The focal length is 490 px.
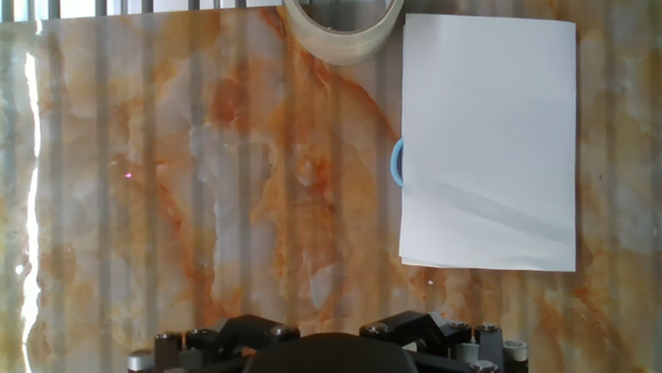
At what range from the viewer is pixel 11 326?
16.68 inches

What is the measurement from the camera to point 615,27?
0.421m

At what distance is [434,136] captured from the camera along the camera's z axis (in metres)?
0.421

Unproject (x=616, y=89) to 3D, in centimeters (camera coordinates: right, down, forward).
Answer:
(24.7, -8.4, 42.1)

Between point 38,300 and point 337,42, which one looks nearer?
point 337,42

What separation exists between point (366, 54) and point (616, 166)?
236 millimetres

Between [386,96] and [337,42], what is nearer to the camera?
[337,42]

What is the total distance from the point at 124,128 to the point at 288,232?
6.49 inches

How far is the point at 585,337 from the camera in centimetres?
42.3

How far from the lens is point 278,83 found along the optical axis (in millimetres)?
423

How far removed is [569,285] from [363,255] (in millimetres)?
179

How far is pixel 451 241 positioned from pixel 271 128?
18.2 centimetres

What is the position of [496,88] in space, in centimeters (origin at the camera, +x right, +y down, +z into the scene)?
(14.2, -8.4, 42.1)

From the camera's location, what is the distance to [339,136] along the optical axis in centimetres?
42.3

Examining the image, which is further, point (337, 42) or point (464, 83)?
point (464, 83)

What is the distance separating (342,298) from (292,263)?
52 millimetres

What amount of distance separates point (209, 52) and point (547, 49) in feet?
0.953

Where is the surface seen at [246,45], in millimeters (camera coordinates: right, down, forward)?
(-73, -121, 422)

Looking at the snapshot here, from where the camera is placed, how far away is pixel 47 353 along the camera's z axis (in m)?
0.424

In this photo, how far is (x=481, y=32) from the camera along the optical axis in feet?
1.381

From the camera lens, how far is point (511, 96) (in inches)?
16.57
